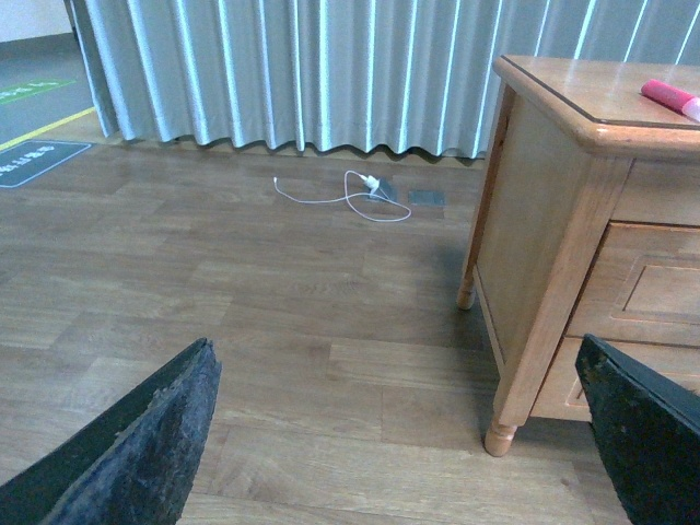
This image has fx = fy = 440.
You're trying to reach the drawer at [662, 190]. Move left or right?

Right.

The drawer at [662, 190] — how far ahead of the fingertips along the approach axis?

About 311mm.

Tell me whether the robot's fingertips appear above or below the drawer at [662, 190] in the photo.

Below.

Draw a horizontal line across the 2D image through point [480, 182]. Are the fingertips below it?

Yes.

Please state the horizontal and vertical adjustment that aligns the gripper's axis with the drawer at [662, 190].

Right 286mm / down 70mm.

